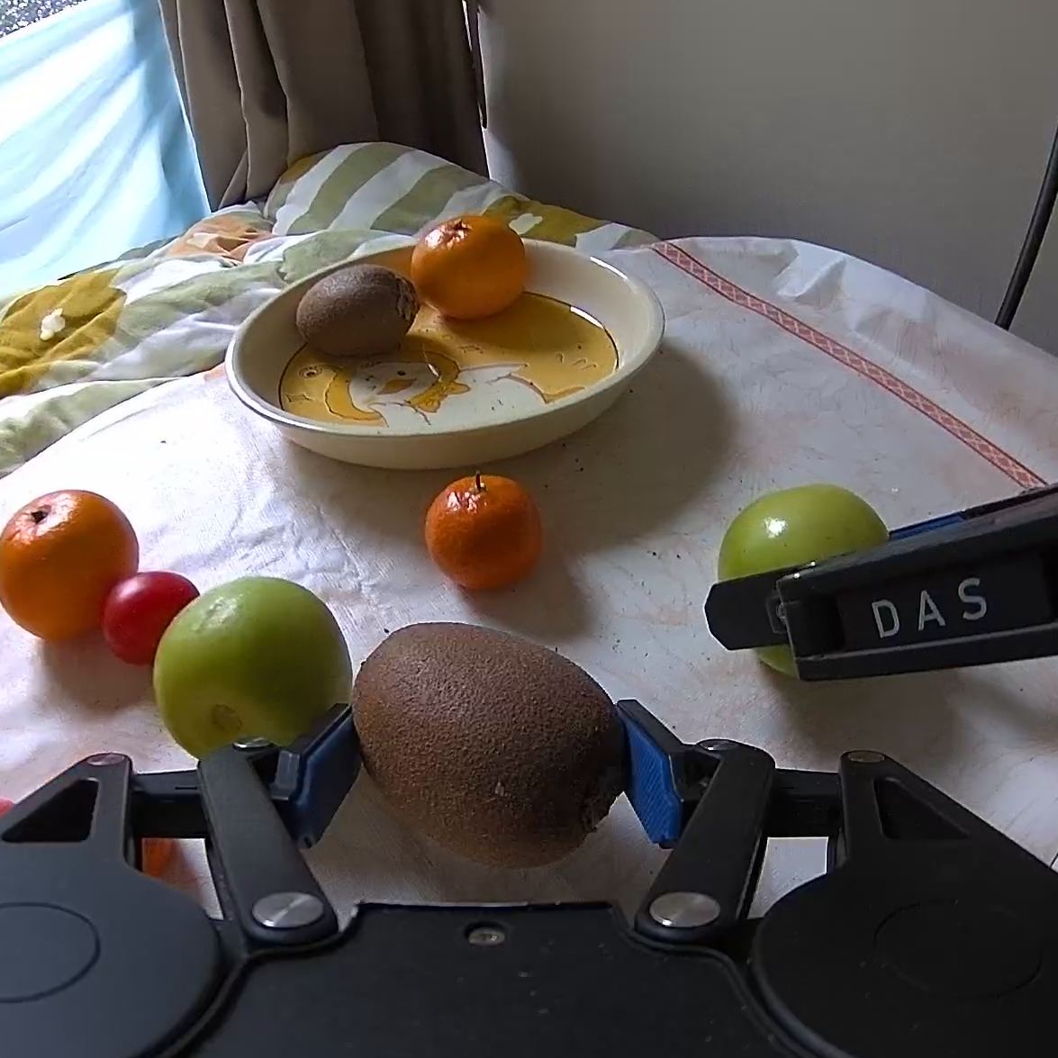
Is the brown kiwi @ (494, 746) over 0.09 m across? (yes/no)
Answer: no
Horizontal position check: is the brown kiwi @ (494, 746) right or left of the orange @ (64, 547) in the image?
Answer: right
which way would the green apple @ (809, 522) have to go, left or right, to be in the middle of the frame horizontally?
Answer: left
Toward which side of the frame must the bowl @ (479, 429) be moved to get to the green apple @ (809, 522)? Say left or right.
Answer: right
For moving the brown kiwi @ (494, 746) to the green apple @ (809, 522), state the direction in the image: up or down.
Answer: up
The bowl @ (479, 429) is the target. Does the brown kiwi @ (494, 746) need to go farther from the camera or closer to it to reach it? Answer with one word.
Answer: farther
